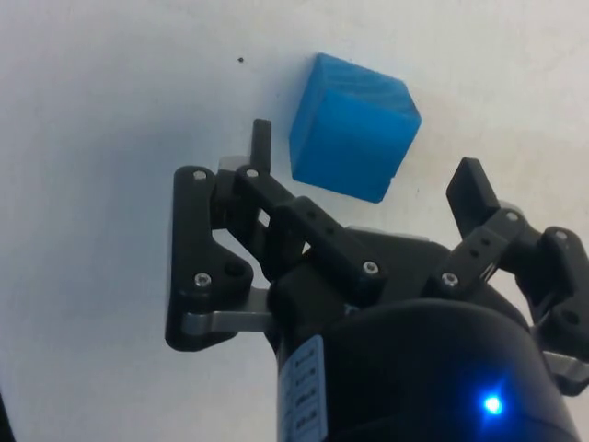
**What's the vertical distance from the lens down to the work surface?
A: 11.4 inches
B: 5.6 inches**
A

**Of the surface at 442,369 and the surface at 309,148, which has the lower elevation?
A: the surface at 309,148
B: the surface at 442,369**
A

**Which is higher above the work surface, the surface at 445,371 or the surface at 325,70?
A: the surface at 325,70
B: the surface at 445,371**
B

